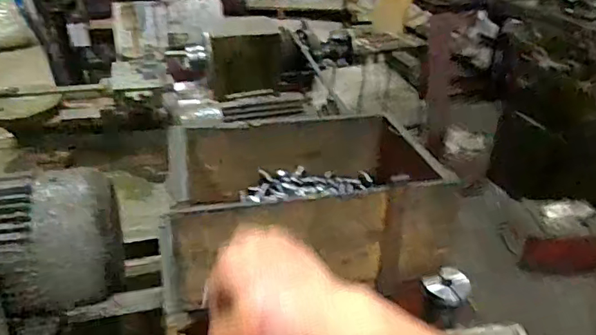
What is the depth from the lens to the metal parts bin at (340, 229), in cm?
71.9
